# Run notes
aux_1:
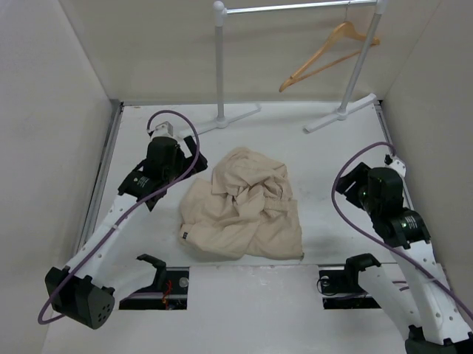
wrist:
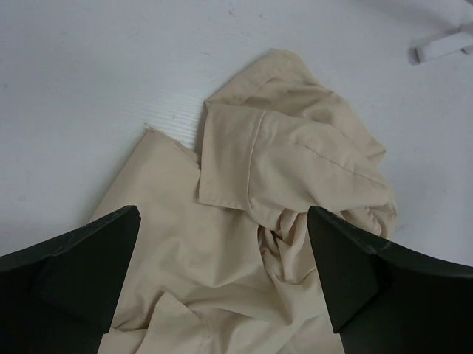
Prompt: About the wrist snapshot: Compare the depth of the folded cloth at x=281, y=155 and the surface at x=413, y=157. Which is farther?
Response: The surface at x=413, y=157

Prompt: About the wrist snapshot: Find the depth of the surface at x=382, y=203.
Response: 34cm

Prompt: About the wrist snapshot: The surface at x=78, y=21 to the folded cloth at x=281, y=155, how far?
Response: 25cm

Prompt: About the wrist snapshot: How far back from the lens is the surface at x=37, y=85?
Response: 27cm

